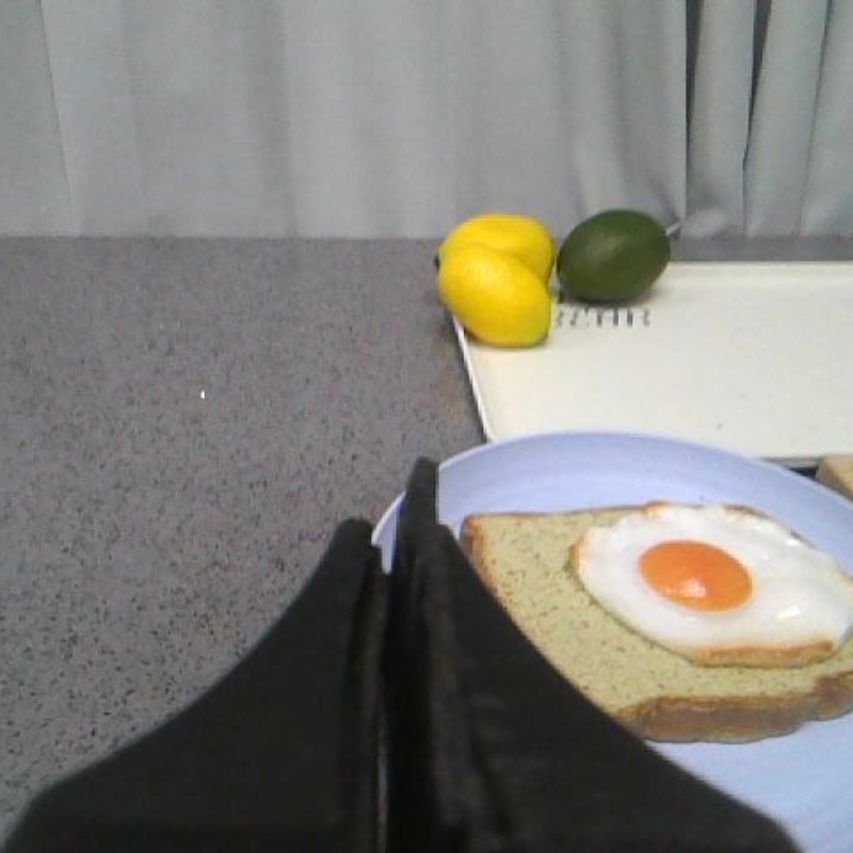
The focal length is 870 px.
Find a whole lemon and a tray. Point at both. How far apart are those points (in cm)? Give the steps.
Whole lemon: pixel (491, 292), depth ≈ 54.4 cm
Tray: pixel (775, 363), depth ≈ 55.4 cm
Difference in the image plane ≈ 18.6 cm
Depth difference = 55.4 − 54.4 = 1.0 cm
Total distance = √(difference in the image plane² + depth difference²) = √(18.6² + 1.0²) = 18.6 cm
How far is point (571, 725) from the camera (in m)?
0.07
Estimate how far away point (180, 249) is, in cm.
72.0
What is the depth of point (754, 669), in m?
0.31
